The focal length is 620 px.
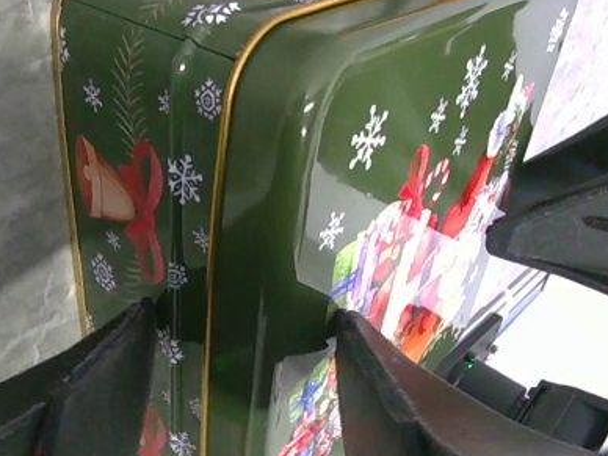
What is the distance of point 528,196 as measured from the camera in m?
0.270

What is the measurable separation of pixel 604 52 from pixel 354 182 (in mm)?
499

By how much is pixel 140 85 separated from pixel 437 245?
0.114 metres

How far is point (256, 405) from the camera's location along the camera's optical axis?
0.135m

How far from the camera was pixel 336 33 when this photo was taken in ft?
0.364

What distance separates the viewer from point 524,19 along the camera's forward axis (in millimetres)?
177

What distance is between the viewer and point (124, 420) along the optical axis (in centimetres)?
11.6

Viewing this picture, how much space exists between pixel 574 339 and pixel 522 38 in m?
0.719

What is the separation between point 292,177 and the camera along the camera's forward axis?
108 mm

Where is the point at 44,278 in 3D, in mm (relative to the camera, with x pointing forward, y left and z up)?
(162, 70, -14)

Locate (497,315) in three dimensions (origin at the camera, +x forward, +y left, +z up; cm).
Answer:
(64.1, -19.9, -9.1)

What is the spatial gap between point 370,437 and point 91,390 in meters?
0.045

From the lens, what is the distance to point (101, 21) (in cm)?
12.0

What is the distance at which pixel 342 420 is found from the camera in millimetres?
130

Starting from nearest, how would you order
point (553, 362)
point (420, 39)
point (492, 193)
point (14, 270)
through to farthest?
point (420, 39), point (14, 270), point (492, 193), point (553, 362)

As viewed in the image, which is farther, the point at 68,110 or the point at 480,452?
the point at 68,110

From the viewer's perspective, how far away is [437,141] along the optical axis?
0.528ft

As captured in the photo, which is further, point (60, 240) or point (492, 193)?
point (492, 193)

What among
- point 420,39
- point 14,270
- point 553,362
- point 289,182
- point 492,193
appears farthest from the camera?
point 553,362

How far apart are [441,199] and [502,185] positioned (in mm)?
63

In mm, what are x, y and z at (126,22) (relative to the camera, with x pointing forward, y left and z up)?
(116, 34, 39)

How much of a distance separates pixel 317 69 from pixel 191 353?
7.0cm
